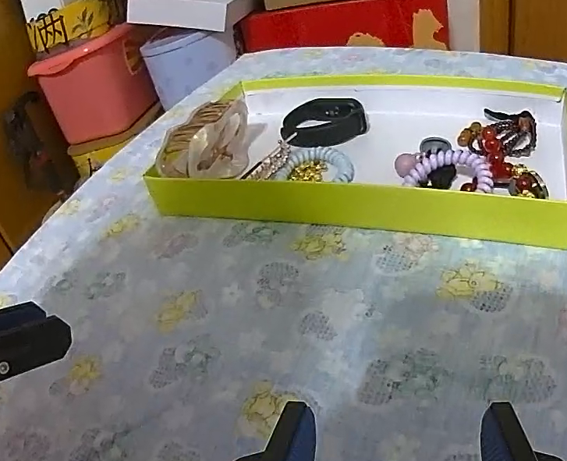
Q: Depth of the jewelry seen at [476, 159] from the viewer (centimetres)? Leave out the unit.
A: 26.0
Q: What's the length of the vector from the jewelry seen at [476, 159] to pixel [236, 455] (centimetres)? Leave out the unit.
A: 20.4
Q: Estimate how far from the lens pixel [304, 328] is. Give it in centimetres. Leave out the unit.
A: 23.1
Q: Work out which of pixel [184, 224] and pixel [264, 254] is closer to the camera.
A: pixel [264, 254]
